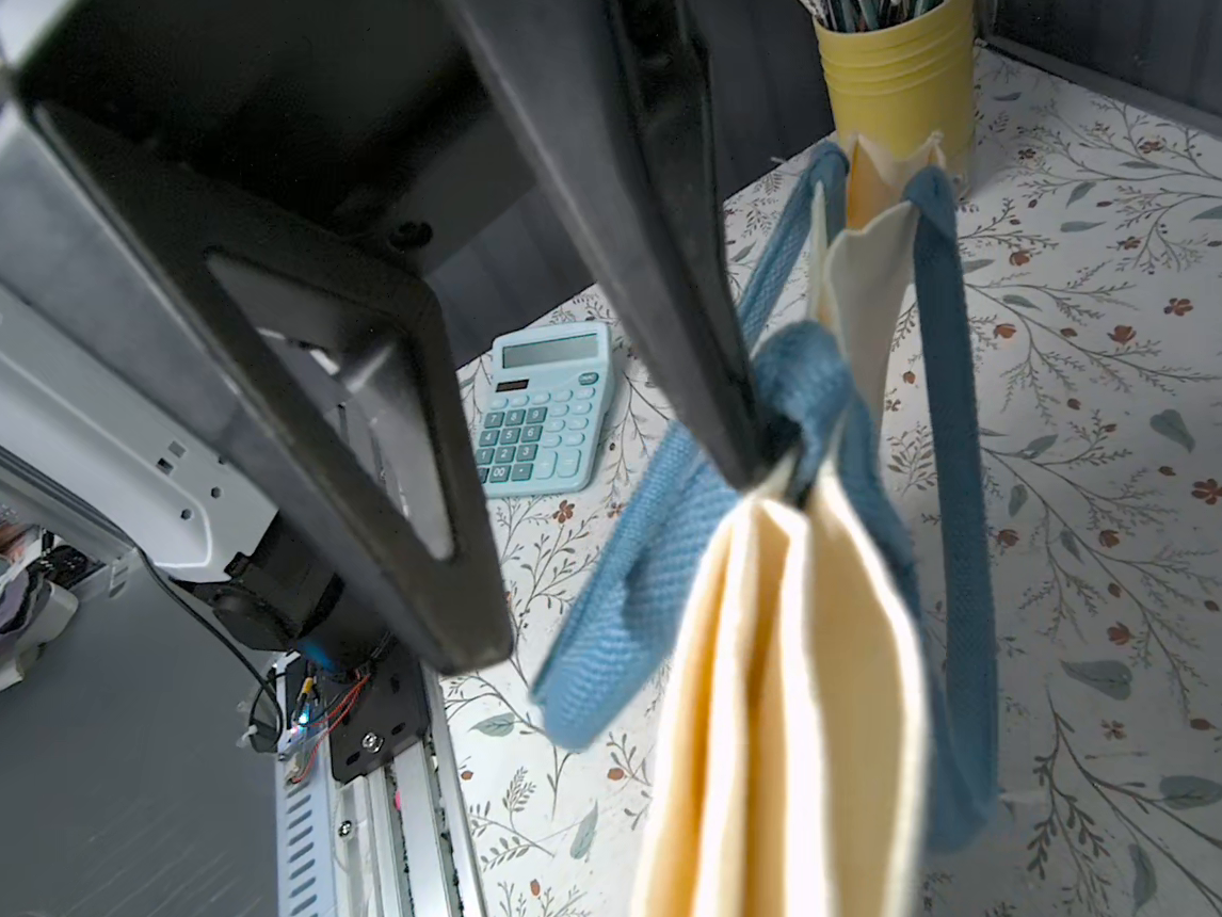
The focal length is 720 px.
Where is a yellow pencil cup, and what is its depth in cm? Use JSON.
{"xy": [902, 71], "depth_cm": 51.0}
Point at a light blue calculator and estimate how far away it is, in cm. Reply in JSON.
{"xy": [553, 365], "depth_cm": 61.7}
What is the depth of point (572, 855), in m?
0.41
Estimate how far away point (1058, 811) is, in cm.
34.3
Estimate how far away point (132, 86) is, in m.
0.08
